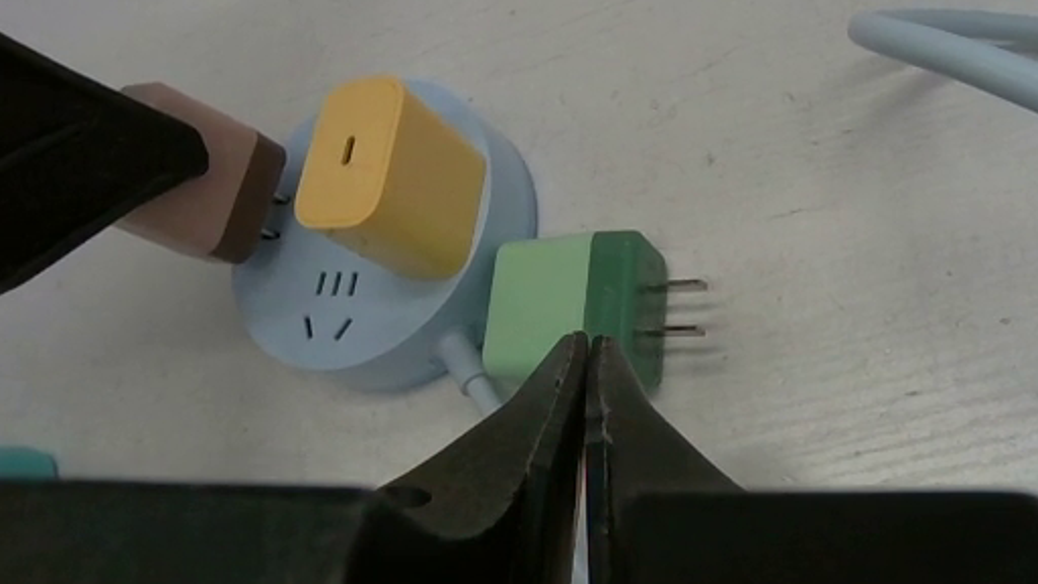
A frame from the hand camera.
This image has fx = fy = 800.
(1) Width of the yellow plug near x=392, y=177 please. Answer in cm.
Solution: 4.8 centimetres
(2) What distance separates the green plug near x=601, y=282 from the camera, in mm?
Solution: 211 millimetres
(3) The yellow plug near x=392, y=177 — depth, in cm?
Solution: 19.7 centimetres
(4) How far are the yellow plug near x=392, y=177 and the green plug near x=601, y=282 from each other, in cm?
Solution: 5.9 centimetres
